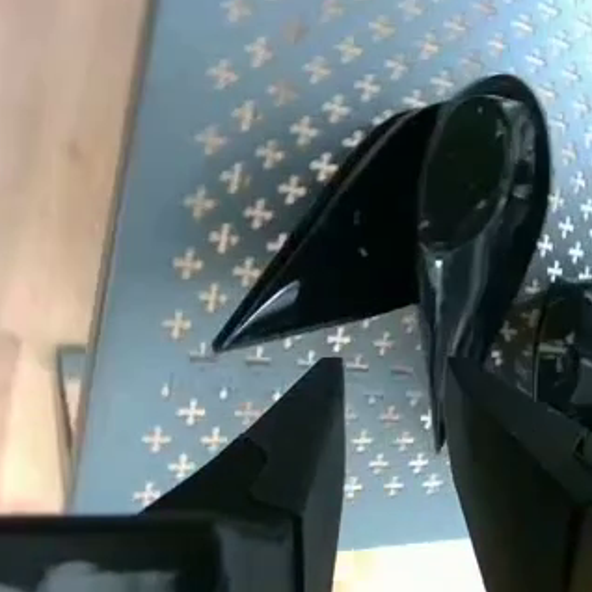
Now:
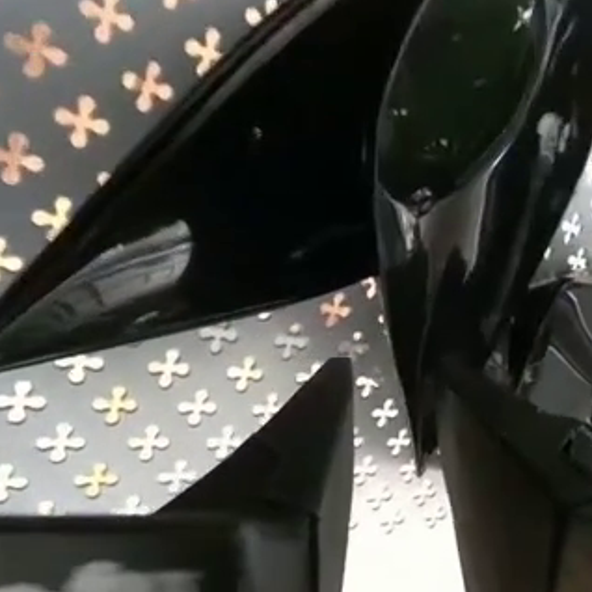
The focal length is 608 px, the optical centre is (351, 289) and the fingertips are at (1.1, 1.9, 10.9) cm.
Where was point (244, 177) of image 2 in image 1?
[352, 236]
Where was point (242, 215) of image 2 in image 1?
[353, 258]
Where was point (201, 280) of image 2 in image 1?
[332, 299]
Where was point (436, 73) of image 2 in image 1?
[441, 179]
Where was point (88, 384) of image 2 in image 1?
[293, 350]
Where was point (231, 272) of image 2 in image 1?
[351, 295]
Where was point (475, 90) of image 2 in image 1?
[469, 189]
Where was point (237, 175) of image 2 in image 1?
[348, 235]
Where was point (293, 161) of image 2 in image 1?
[380, 223]
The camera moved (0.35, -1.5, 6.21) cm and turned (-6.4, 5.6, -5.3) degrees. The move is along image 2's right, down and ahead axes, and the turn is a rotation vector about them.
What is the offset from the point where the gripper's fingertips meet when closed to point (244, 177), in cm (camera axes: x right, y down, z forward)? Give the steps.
In image 1: (352, 236)
Lens distortion: small
Without the rotation = (352, 236) rotated by (6.4, -5.6, 5.3) degrees = (300, 164)
Parallax in x = 300 - 244 = 56 px
Pixels from centre = 300 - 351 = -51 px
Depth = (focal length * move right - pixels from centre * move ahead) / parallax = (608 * 0.35 - (-51) * 6.21) / 56 = (212.8 - (-316.71)) / 56 = 529.51 / 56 = 9.5 cm
Right of the camera = (x - centre x) * depth / focal length = (244 - 351) * 9.5 / 608 = -1.7 cm
Down from the camera = (y - centre y) * depth / focal length = (177 - 289) * 9.5 / 608 = -1.8 cm
From the fingertips = (right, down, depth) - fingertips = (-1.7, -1.8, 9.5) - (1.1, 1.9, 10.9) = (-2.8, -3.7, -1.4) cm
Between the fingers? no
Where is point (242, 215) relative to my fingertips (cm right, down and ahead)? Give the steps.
In image 1: (353, 258)
Lens distortion: small
Without the rotation = (353, 258) rotated by (6.4, -5.6, 5.3) degrees = (299, 187)
Parallax in x = 299 - 242 = 57 px
Pixels from centre = 299 - 351 = -52 px
Depth = (focal length * move right - pixels from centre * move ahead) / parallax = (608 * 0.35 - (-52) * 6.21) / 57 = (212.8 - (-322.92)) / 57 = 535.72 / 57 = 9.4 cm
Right of the camera = (x - centre x) * depth / focal length = (242 - 351) * 9.4 / 608 = -1.7 cm
Down from the camera = (y - centre y) * depth / focal length = (215 - 289) * 9.4 / 608 = -1.1 cm
From the fingertips = (right, down, depth) - fingertips = (-1.7, -1.1, 9.4) - (1.1, 1.9, 10.9) = (-2.8, -3.0, -1.5) cm
Between the fingers? no
